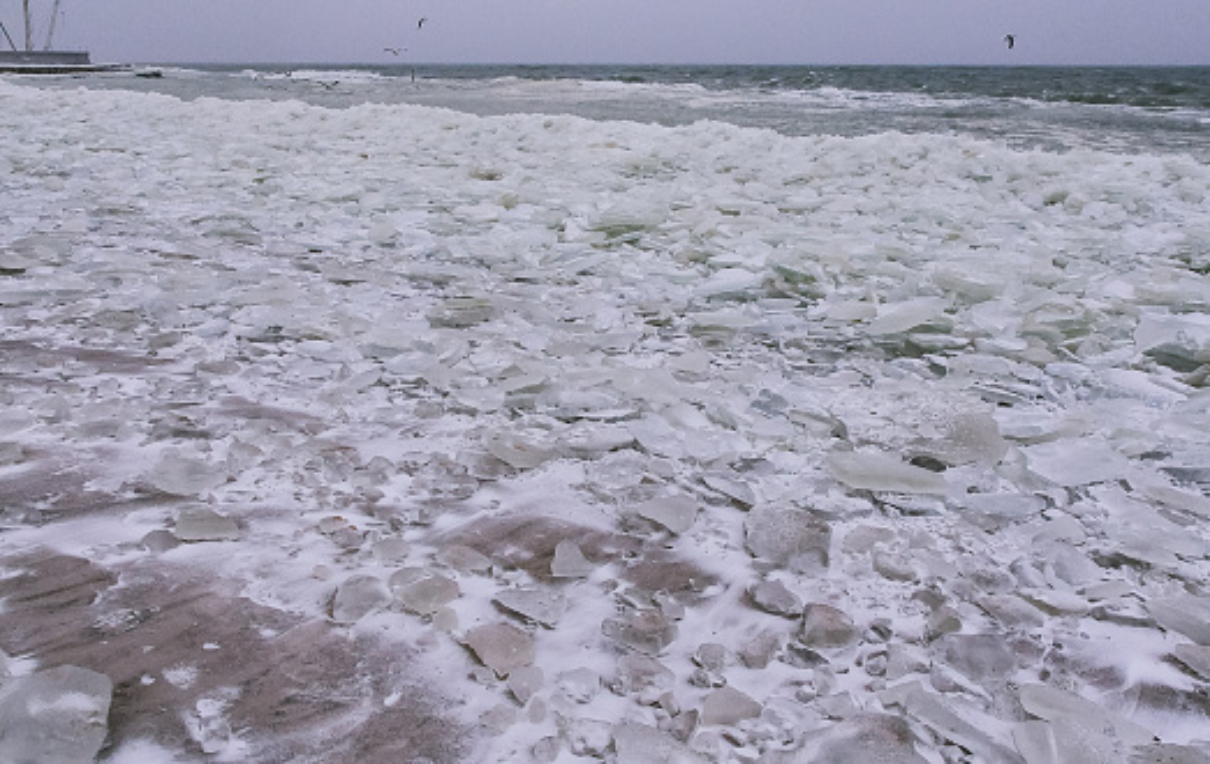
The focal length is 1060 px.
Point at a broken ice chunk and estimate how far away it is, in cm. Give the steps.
Position in the image: (1079, 711)
Opposite edges: (1021, 693), (1153, 737)
Apparent span = sqrt((1153 - 1021)^2 + (737 - 693)^2) = 139 px
Actual span: about 25.0 cm
Distance from the camera = focal length * actual span / apparent span = 1060 * 25.0 / 139 = 190.6 cm
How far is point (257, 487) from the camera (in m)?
2.565
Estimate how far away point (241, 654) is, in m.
1.982
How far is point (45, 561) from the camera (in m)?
2.197
